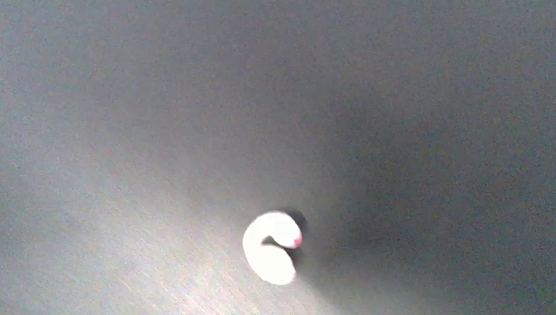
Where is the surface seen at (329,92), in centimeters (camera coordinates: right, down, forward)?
(2.5, -3.1, 16.2)

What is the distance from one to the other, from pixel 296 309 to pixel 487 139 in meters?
0.114

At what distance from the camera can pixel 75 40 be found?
0.652ft

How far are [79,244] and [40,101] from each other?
3.43 inches

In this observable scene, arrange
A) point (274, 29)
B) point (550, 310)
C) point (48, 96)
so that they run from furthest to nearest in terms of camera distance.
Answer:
point (48, 96)
point (274, 29)
point (550, 310)

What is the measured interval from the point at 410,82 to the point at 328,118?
0.135 ft

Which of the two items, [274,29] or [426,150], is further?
[274,29]

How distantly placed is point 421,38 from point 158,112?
0.450ft

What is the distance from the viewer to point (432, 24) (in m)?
0.156

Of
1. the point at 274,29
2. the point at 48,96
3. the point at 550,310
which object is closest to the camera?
the point at 550,310

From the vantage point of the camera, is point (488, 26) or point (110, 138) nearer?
point (488, 26)

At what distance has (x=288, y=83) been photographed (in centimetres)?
16.7

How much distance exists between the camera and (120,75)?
18.9cm

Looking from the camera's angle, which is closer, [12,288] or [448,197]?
[448,197]

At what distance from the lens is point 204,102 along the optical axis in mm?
176

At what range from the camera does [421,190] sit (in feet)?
0.485

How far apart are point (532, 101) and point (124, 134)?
0.199m

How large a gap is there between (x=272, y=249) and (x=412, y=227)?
65mm

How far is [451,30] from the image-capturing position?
15.3 cm

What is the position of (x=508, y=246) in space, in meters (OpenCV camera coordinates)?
(0.097, 0.037, 0.137)

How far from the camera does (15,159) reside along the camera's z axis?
19.7 cm

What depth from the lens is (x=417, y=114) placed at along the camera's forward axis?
0.499 feet

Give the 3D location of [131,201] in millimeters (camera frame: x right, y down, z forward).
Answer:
(-77, 23, 178)
